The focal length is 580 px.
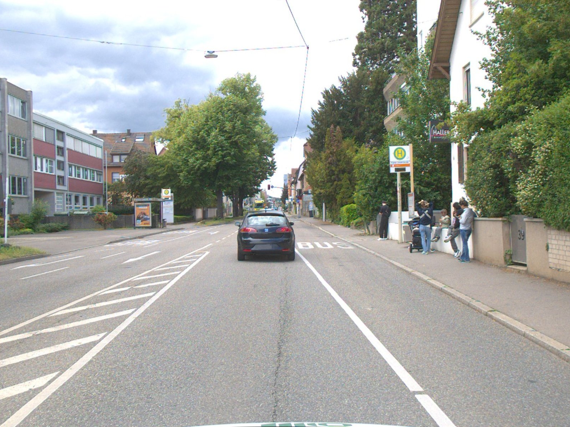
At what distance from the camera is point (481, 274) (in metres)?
11.7

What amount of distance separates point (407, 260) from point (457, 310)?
7.41 m

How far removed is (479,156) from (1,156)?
140ft

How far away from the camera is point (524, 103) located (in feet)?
42.1

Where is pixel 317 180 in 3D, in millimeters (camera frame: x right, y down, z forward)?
(2733, -2609, 48337)

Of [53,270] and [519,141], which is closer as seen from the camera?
[519,141]

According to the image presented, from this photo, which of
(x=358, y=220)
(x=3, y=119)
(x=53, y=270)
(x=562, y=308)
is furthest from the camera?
(x=3, y=119)

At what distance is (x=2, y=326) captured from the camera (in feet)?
23.9

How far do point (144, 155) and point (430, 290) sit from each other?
227ft

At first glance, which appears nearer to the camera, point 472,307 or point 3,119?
point 472,307

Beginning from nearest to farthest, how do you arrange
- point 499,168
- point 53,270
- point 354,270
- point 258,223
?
point 499,168 → point 354,270 → point 53,270 → point 258,223

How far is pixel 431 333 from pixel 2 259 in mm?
17506

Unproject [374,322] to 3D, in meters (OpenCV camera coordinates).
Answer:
(1.14, 1.32, 7.35)

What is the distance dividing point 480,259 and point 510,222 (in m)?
1.62

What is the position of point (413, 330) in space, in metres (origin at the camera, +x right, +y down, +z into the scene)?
(1.52, 1.33, 6.86)

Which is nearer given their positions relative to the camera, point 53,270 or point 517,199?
point 517,199

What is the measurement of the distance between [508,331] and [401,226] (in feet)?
52.3

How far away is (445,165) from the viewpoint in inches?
1257

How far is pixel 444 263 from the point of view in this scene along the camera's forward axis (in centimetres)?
1419

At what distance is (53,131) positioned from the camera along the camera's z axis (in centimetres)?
5932

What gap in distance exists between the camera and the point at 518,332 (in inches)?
267

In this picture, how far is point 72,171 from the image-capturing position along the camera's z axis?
64714 millimetres

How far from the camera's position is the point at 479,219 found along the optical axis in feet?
47.8
